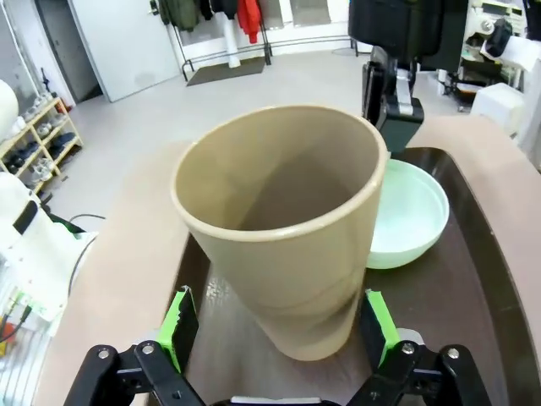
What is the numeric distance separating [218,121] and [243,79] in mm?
883

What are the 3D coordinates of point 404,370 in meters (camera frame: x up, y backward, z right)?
(-0.051, -0.081, 0.041)

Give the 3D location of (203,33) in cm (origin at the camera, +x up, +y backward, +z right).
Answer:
(209.2, -316.2, -83.8)

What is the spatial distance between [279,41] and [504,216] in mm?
3596

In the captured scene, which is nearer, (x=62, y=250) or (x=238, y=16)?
(x=62, y=250)

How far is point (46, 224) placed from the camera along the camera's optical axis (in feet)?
1.329

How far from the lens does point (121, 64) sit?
321.3 centimetres

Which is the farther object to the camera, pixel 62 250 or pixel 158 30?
pixel 158 30

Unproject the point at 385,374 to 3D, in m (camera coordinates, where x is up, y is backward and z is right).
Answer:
(-0.051, -0.081, 0.034)

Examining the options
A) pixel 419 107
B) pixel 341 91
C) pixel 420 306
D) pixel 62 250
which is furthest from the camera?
pixel 341 91

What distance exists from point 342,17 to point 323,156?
3.664 m

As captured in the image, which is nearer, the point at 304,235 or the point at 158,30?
the point at 304,235

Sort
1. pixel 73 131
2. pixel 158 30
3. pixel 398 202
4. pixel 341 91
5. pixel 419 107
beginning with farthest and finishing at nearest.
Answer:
1. pixel 158 30
2. pixel 73 131
3. pixel 341 91
4. pixel 398 202
5. pixel 419 107

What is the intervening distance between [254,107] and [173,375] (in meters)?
2.535

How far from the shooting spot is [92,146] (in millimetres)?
2617

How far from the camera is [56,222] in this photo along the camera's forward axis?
47.5 centimetres

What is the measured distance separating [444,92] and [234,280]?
2.699 meters

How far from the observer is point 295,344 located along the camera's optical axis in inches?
6.82

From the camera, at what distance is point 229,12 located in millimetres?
2786

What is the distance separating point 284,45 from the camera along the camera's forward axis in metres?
3.286

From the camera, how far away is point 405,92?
0.610 ft

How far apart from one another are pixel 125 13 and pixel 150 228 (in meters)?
3.747

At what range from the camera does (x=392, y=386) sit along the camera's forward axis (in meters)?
0.075
